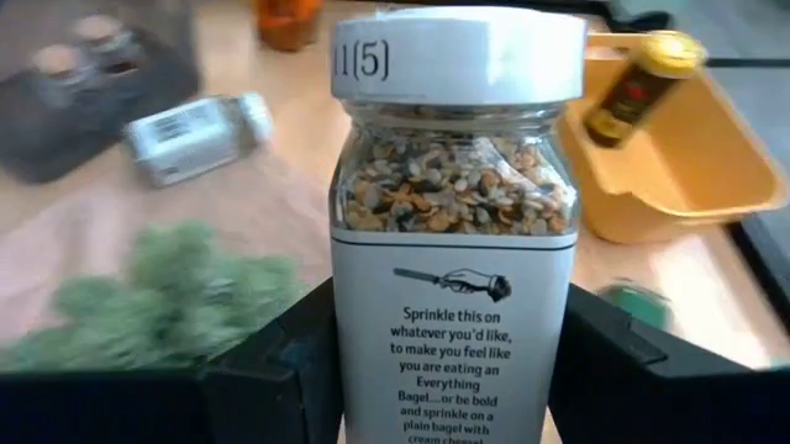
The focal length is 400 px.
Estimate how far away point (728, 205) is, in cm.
36.0
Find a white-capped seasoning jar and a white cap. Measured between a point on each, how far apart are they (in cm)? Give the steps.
White-capped seasoning jar: pixel (457, 78), depth ≈ 5.9 cm
White cap: pixel (453, 54), depth ≈ 5.9 cm
Offset across the image ≈ 0.3 cm
Depth offset = 5.9 - 5.9 = 0.0 cm
Straight-line distance = √(offset across the image² + depth offset²) = √(0.3² + 0.0²) = 0.3 cm
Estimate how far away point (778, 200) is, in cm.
32.0
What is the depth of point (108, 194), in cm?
31.7
